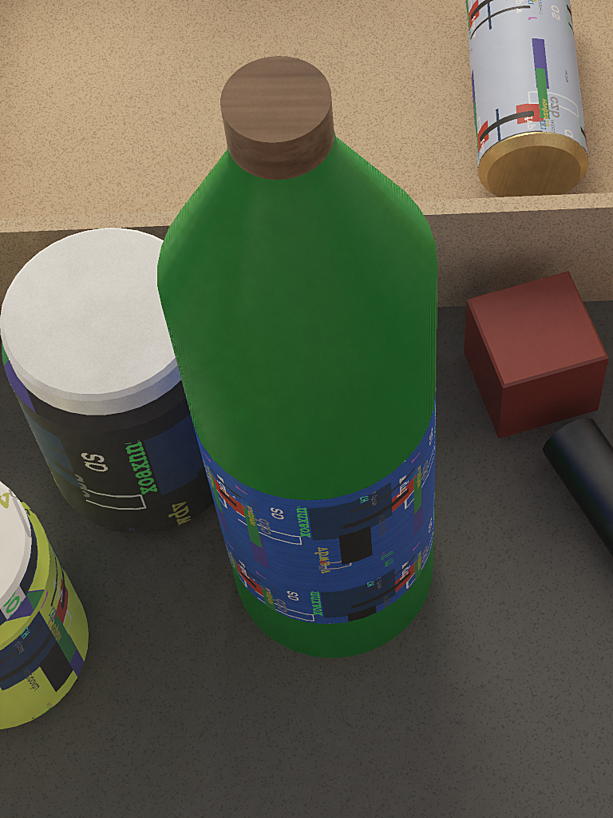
Question: So how far away from us is point <409, 324> in this picture?
(A) 30.1 cm
(B) 46.8 cm
(C) 19.4 cm
(D) 72.7 cm
Answer: B

Question: Does the camera see the bottle seen at <309, 366> at a greater distance than the jar seen at <104, 381>?
(A) Yes
(B) No
Answer: B

Question: Depth comparison between point <236, 363> and the cube seen at <534, 354>: which is farther?
(A) point <236, 363>
(B) the cube seen at <534, 354>
Answer: B

Question: Pick the farther one: point <164, 454> or point <225, 454>.
(A) point <164, 454>
(B) point <225, 454>
Answer: A

